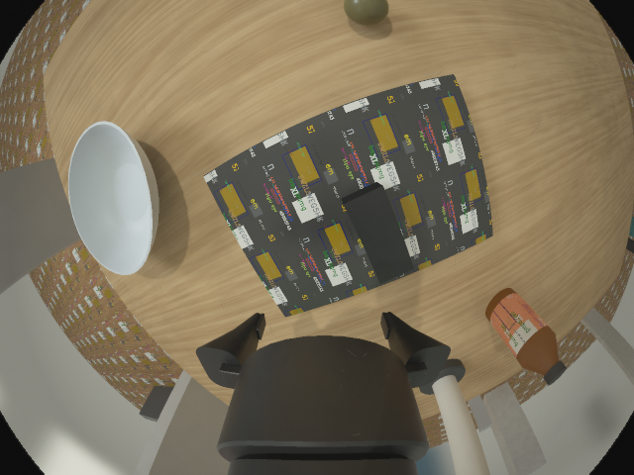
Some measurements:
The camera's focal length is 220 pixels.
[request] Work out how far left or right the ball at (x=367, y=11) is from the claw. I need it in centimeters. Number only. Count left as positive.
[reply] -3.5
[request] Work out how far left or right the bowl at (x=113, y=197) is from the claw. I need it in centimeters. Number only. Positive means left.
[reply] 27.2
[request] Work out how far left or right the block at (x=378, y=232) is from the claw. I need it in centimeters. Number only. Count left as positive.
[reply] -4.3
[request] Work out how far left or right the bottle at (x=525, y=334) is from the claw. I need it in centimeters. Number only. Positive means left.
[reply] -24.6
[request] Work out how far left or right the book at (x=342, y=160) is from the claw. I need it in centimeters. Number only. Count left as positive.
[reply] -1.5
[request] Work out how far left or right the spot at (x=113, y=196) is from the claw. I need it in centimeters. Number only. Positive means left.
[reply] 27.2
